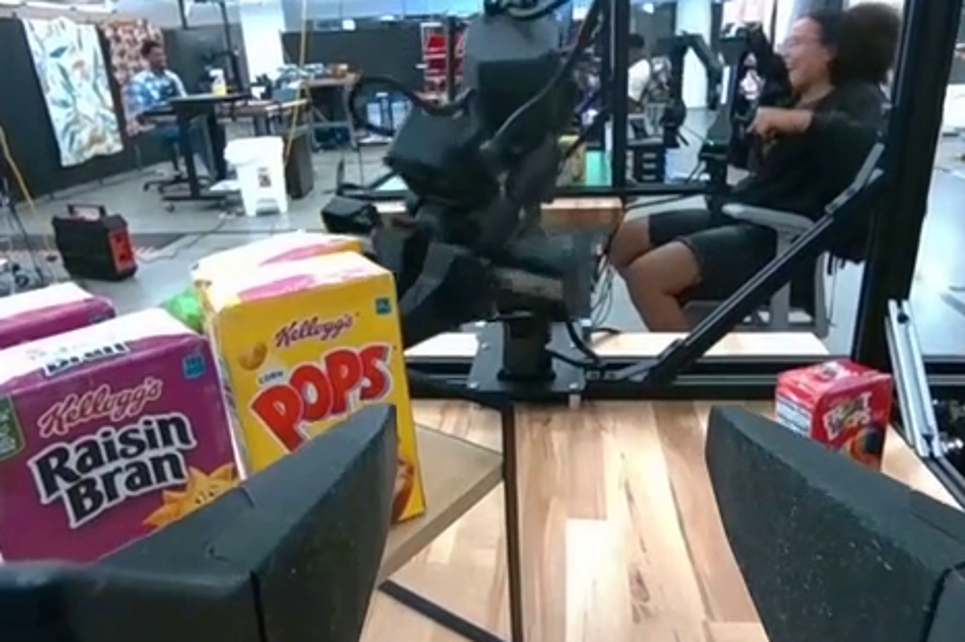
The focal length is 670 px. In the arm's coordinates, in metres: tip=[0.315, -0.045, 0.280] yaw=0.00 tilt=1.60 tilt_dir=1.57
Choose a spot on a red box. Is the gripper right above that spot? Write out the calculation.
Red box: pixel (833, 395)
Going straight down, the gripper lands: below the picture
Offset right in the picture ≈ 0.219 m
Offset up in the picture ≈ 0.340 m
Picture right, in the arm's axes = (cos(yaw), sin(yaw)) = (cos(0.00), sin(0.00)) = (1.000, 0.000)
Picture up, in the arm's axes = (-sin(yaw), cos(yaw)) = (0.000, 1.000)
Move = offset right * picture right + offset up * picture up = 0.219 * (1.000, 0.000) + 0.340 * (0.000, 1.000) = (0.219, 0.340) m
New position = tip + move = (0.315, -0.045) + (0.219, 0.340) = (0.534, 0.295) m
Length of the move = sqrt(0.219^2 + 0.340^2) = 0.404 m
Lined up (within 0.02 m)? 0.404 >= 0.02, so no
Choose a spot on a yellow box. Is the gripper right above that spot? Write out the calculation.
Yellow box: pixel (296, 244)
Going straight down, the gripper lands: below the picture
Offset right in the picture ≈ -0.114 m
Offset up in the picture ≈ 0.228 m
Picture right, in the arm's axes = (cos(yaw), sin(yaw)) = (cos(0.00), sin(0.00)) = (1.000, 0.000)
Picture up, in the arm's axes = (-sin(yaw), cos(yaw)) = (0.000, 1.000)
Move = offset right * picture right + offset up * picture up = -0.114 * (1.000, 0.000) + 0.228 * (0.000, 1.000) = (-0.114, 0.228) m
New position = tip + move = (0.315, -0.045) + (-0.114, 0.228) = (0.201, 0.183) m
Length of the move = sqrt((-0.114)^2 + 0.228^2) = 0.255 m
Lined up (within 0.02 m)? 0.255 >= 0.02, so no
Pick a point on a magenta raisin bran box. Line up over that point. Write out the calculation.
Magenta raisin bran box: pixel (94, 440)
Going straight down, the gripper lands: below the picture
Offset right in the picture ≈ -0.141 m
Offset up in the picture ≈ 0.088 m
Picture right, in the arm's axes = (cos(yaw), sin(yaw)) = (cos(0.00), sin(0.00)) = (1.000, 0.000)
Picture up, in the arm's axes = (-sin(yaw), cos(yaw)) = (0.000, 1.000)
Move = offset right * picture right + offset up * picture up = -0.141 * (1.000, 0.000) + 0.088 * (0.000, 1.000) = (-0.141, 0.088) m
New position = tip + move = (0.315, -0.045) + (-0.141, 0.088) = (0.174, 0.043) m
Length of the move = sqrt((-0.141)^2 + 0.088^2) = 0.166 m
Lined up before the move (within 0.02 m)? 0.166 >= 0.02, so no
